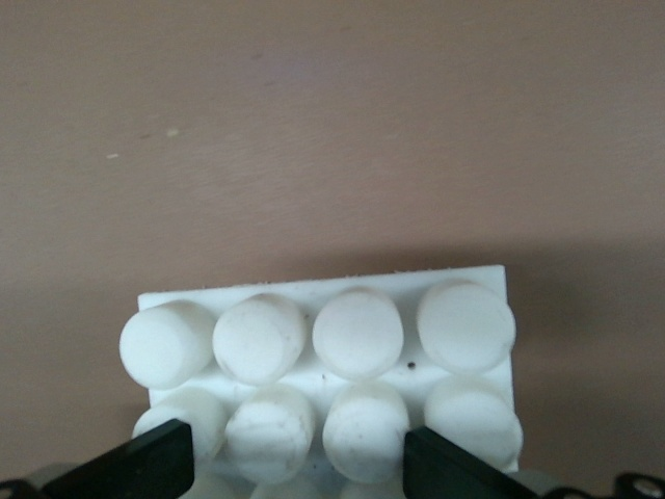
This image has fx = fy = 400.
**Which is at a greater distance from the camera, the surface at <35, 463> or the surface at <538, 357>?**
the surface at <35, 463>

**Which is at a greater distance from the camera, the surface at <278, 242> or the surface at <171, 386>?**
the surface at <278, 242>

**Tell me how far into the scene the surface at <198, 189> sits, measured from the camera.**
14.8 centimetres

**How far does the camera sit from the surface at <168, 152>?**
15.0 centimetres

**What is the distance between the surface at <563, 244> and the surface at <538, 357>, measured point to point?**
3.8 centimetres

